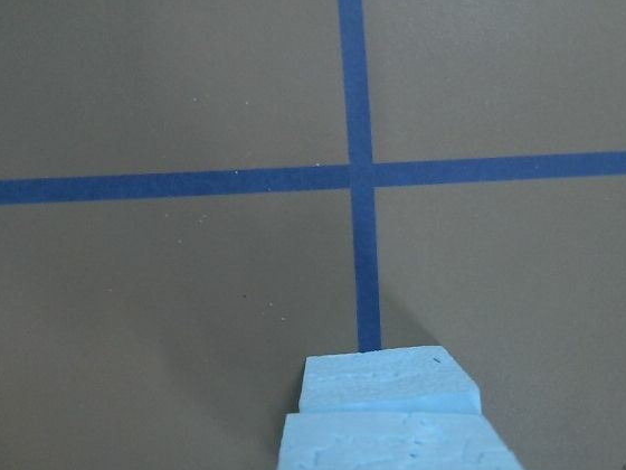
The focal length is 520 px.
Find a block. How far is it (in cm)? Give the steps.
Location: (418, 378)
Edge pixels: (303, 378), (471, 380)
Apparent span = √((471 - 303)² + (380 - 378)²) = 168 px
Physical span ≈ 6.0 cm
Depth = focal length · physical span / apparent span = 520 · 6.0 / 168 = 18.6 cm
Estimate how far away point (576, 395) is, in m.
0.23
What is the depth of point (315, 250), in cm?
21.7
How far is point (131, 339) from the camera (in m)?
0.22
